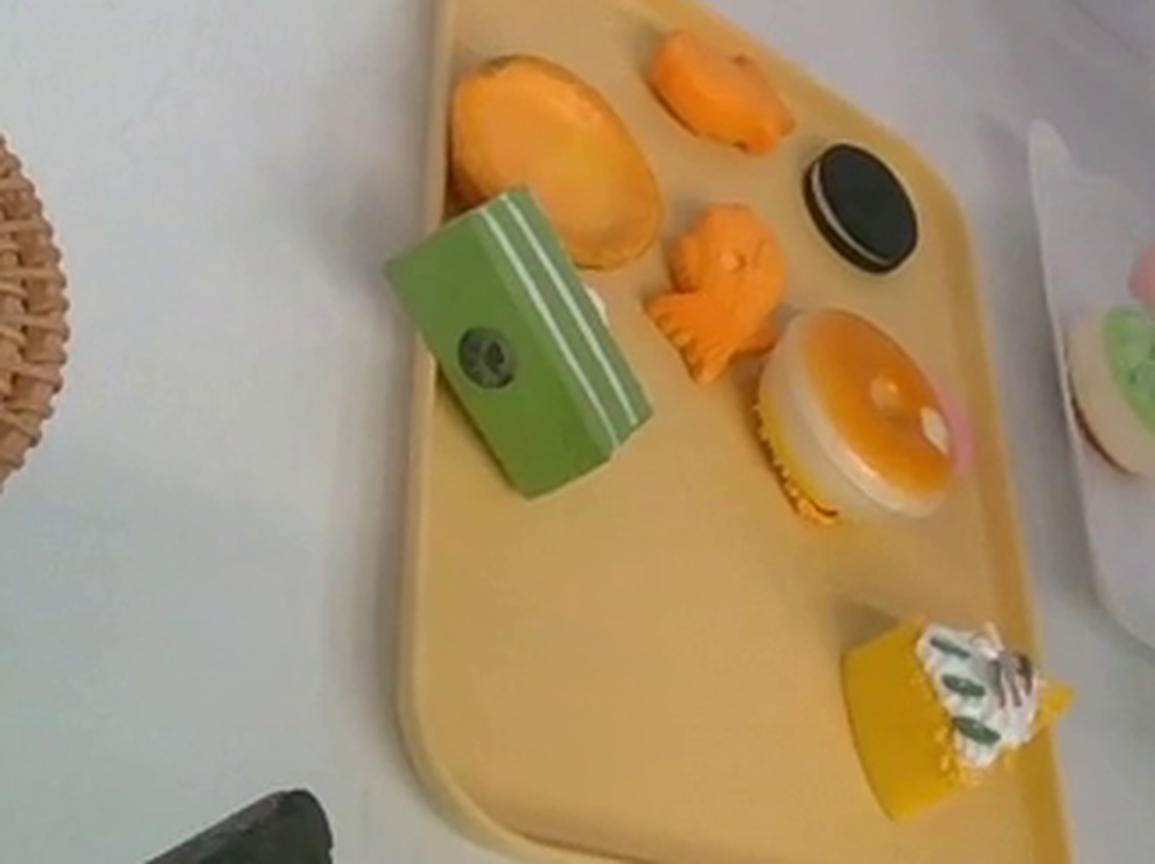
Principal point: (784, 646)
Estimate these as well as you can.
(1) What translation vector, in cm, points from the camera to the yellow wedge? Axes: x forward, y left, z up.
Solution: 40.5, -3.8, -2.1
